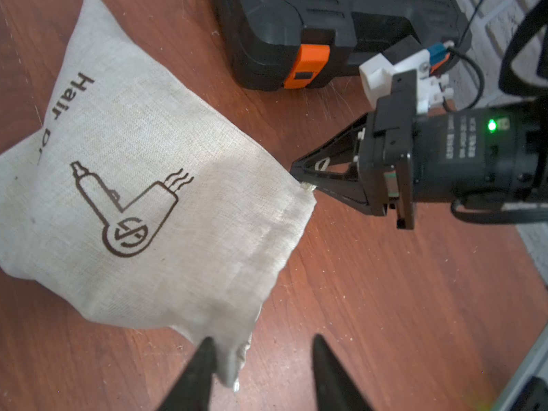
range the point at 28,266 to the beige cloth drawstring bag at 140,199 ... 84 mm
the point at 307,317 camera distance ... 240 mm
estimated depth of the beige cloth drawstring bag at 140,199 ... 173 mm
the point at 505,273 z distance from camera ... 386 mm
the point at 43,246 range from camera ... 153 mm
